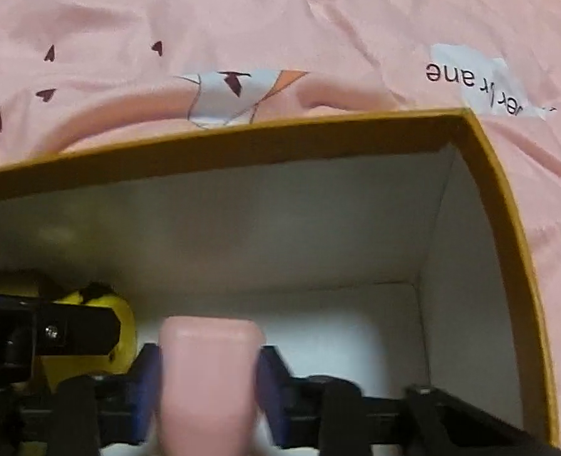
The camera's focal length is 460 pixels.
Report the depth value at the spot at pixel (333,92). Reply in plain English.
=> Estimated at 315 mm.
What's the camera depth reading for the spot at pixel (118,1)? Reply in plain English.
=> It's about 330 mm away.
Estimate the camera's range to the spot at pixel (173,129). Reply in plain English.
=> I'd say 255 mm.
